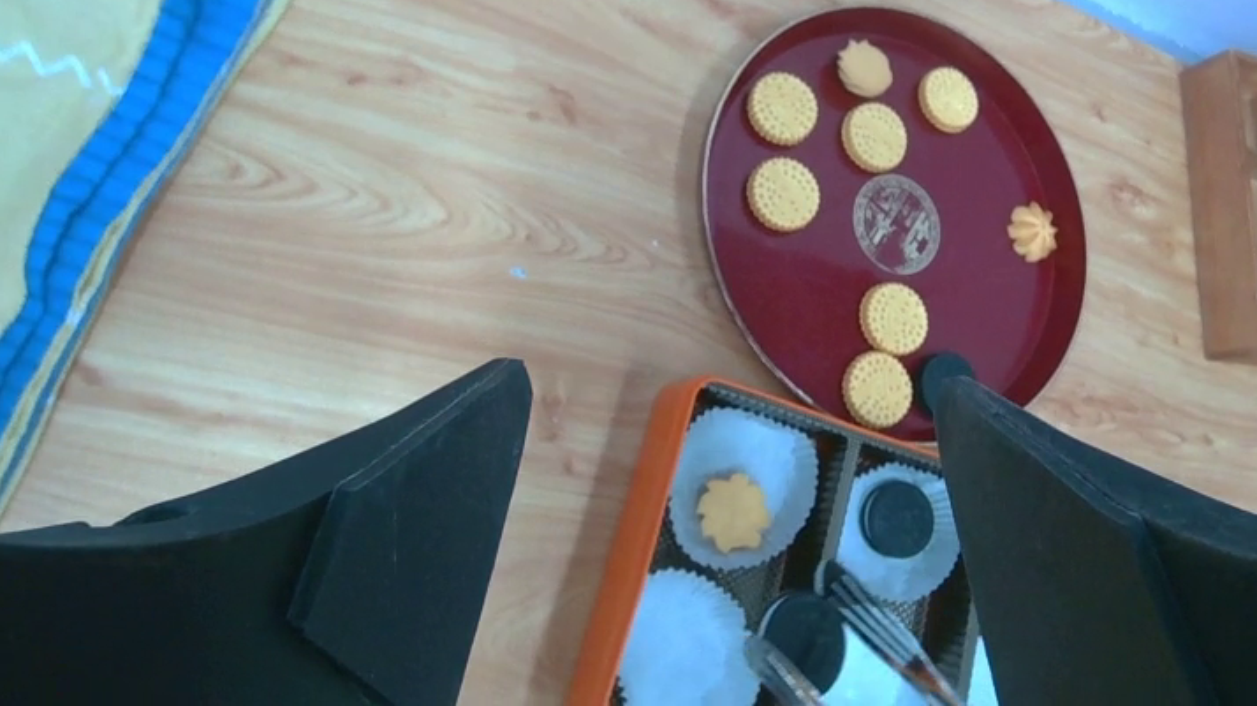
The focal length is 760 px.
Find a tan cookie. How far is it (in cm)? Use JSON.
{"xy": [782, 194], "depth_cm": 48.3}
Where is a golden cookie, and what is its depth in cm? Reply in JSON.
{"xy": [782, 99], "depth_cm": 49.5}
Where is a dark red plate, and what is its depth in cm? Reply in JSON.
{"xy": [907, 226], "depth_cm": 52.7}
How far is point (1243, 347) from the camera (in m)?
0.594
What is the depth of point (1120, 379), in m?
0.582
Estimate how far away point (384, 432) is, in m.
0.104
